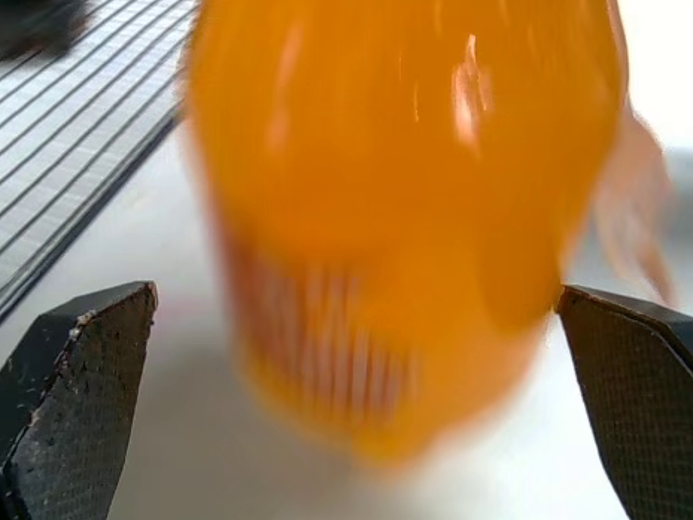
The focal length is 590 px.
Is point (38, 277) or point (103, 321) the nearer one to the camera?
point (103, 321)

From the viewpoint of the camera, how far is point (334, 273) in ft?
0.27

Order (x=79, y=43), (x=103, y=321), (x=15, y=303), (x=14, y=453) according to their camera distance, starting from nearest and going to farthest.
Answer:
(x=14, y=453) → (x=103, y=321) → (x=15, y=303) → (x=79, y=43)

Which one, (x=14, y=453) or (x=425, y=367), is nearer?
(x=14, y=453)

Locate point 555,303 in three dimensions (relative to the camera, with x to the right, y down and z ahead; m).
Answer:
(0.036, 0.007, 0.104)

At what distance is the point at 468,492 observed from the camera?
0.13 m

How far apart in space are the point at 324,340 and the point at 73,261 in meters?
0.13

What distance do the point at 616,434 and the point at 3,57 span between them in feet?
0.94

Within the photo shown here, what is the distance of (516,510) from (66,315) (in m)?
0.10

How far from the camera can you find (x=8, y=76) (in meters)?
0.25

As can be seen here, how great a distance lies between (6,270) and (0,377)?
5.26 inches

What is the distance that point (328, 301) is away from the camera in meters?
0.08

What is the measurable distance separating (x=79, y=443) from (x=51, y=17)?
0.23 metres

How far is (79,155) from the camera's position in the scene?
0.22 metres

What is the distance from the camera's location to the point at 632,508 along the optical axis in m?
0.08

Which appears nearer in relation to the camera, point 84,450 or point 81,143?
point 84,450

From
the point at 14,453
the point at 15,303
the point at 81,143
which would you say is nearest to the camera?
the point at 14,453

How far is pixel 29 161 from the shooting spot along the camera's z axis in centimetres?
21.4

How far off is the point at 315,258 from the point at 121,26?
259 mm

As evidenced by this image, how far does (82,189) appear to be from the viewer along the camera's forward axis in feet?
0.68

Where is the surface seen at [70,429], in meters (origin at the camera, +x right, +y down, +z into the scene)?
(-0.032, 0.020, 0.066)

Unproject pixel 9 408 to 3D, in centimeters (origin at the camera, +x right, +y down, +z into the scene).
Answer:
(-3.6, 1.6, 6.0)

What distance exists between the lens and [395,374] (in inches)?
3.54
